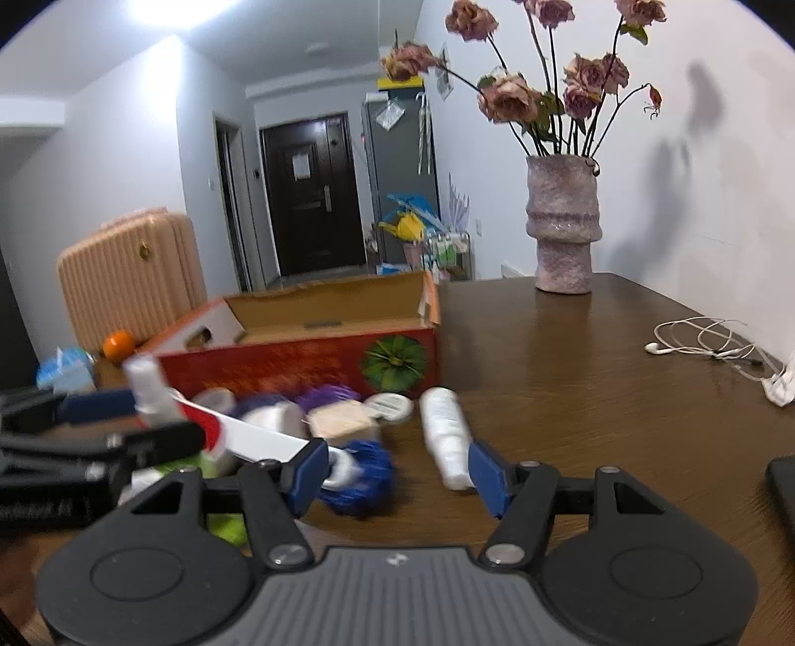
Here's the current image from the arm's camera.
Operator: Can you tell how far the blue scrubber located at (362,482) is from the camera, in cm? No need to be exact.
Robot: 21 cm from the camera.
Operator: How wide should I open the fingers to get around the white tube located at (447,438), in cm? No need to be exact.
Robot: roughly 3 cm
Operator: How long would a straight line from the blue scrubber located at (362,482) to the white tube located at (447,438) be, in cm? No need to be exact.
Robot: 7 cm or so.
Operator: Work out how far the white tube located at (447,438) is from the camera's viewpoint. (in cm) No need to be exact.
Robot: Close to 25 cm.
